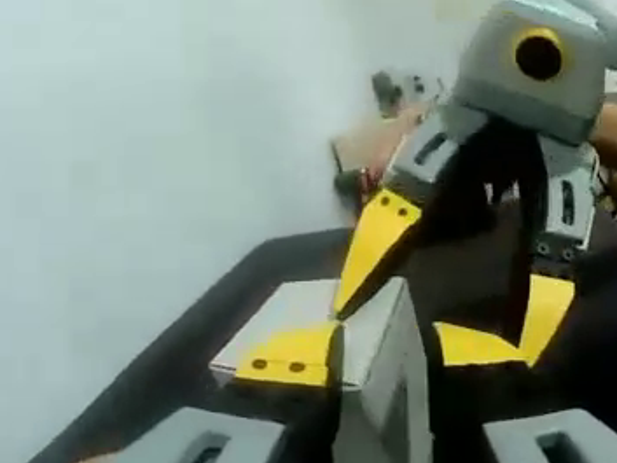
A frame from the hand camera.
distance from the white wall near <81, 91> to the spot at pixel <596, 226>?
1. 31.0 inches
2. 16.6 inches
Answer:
1. 31.0 inches
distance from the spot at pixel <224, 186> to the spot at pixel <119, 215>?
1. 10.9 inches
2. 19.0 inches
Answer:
1. 10.9 inches
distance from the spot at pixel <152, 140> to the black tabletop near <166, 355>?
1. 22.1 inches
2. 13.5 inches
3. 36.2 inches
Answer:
2. 13.5 inches
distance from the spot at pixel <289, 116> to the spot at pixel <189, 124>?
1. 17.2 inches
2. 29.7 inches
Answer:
1. 17.2 inches
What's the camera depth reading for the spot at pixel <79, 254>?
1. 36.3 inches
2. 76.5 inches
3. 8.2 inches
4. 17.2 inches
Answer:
4. 17.2 inches
